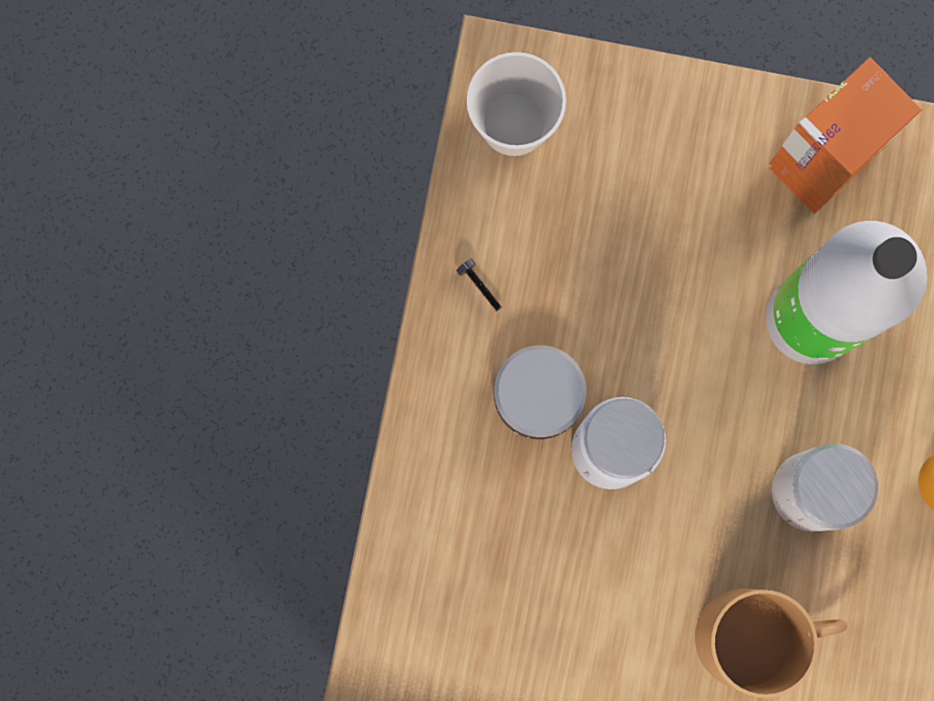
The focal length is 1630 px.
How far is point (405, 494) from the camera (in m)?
1.52
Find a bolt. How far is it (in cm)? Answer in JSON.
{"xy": [478, 282], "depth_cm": 153.4}
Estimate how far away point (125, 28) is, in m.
2.49
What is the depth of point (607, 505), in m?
1.52
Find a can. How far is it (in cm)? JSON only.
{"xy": [539, 392], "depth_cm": 149.7}
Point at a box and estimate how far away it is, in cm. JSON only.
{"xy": [843, 135], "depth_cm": 140.5}
